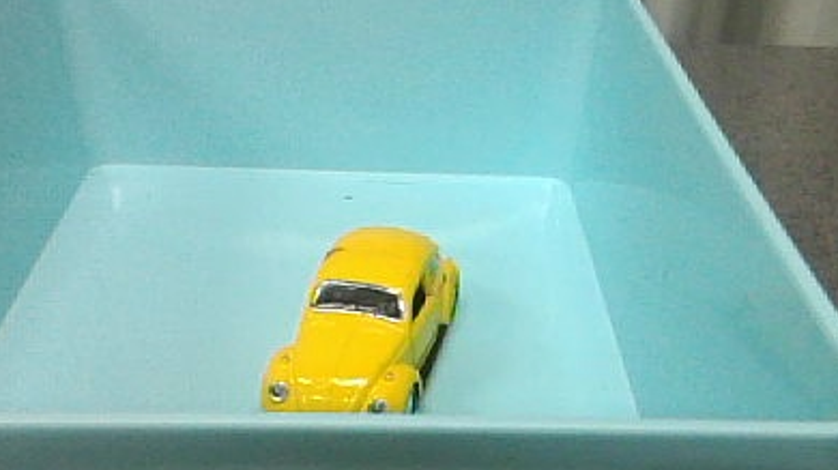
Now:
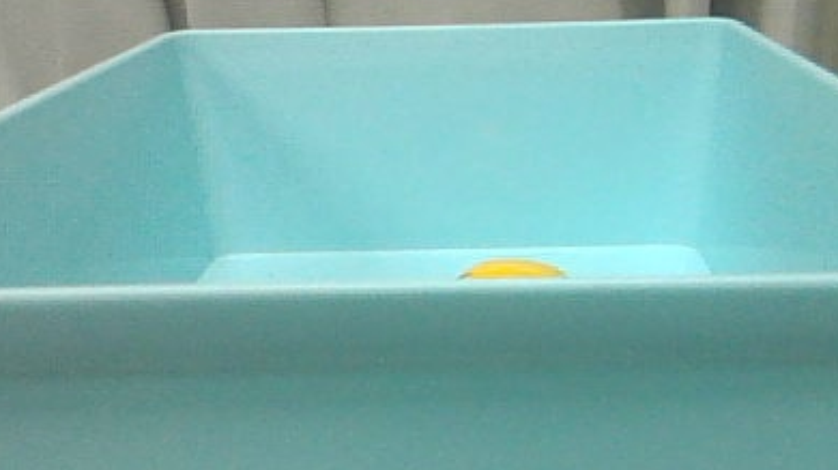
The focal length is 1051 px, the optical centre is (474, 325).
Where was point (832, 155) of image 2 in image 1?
[681, 169]
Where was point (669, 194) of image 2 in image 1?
[545, 128]
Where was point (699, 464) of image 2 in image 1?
out of view
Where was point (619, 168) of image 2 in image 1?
[498, 101]
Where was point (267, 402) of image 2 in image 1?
out of view
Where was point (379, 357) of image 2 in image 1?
out of view
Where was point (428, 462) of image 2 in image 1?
out of view
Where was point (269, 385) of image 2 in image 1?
out of view
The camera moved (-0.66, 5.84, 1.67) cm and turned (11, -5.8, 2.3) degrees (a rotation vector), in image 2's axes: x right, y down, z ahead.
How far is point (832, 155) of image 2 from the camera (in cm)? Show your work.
Same point in image 1: (681, 169)
Lens distortion: small
Without the rotation = (681, 169) rotated by (-11, 5.8, -2.3) degrees = (789, 360)
Disparity in y = 360 - 155 = 205 px
Pixels from centre = 360 - 325 = 35 px
Depth = (focal length × move down - pixels from centre × move ahead) / disparity = (1051 × 5.84 - 35 × 1.67) / 205 = (6137.84 - 58.45) / 205 = 6079.39 / 205 = 29.7 cm
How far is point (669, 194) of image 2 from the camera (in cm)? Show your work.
Same point in image 1: (545, 128)
Lens distortion: small
Without the rotation = (545, 128) rotated by (-11, 5.8, -2.3) degrees = (647, 326)
Disparity in y = 326 - 194 = 132 px
Pixels from centre = 326 - 325 = 1 px
Depth = (focal length × move down - pixels from centre × move ahead) / disparity = (1051 × 5.84 - 1 × 1.67) / 132 = (6137.84 - 1.67) / 132 = 6136.17 / 132 = 46.5 cm
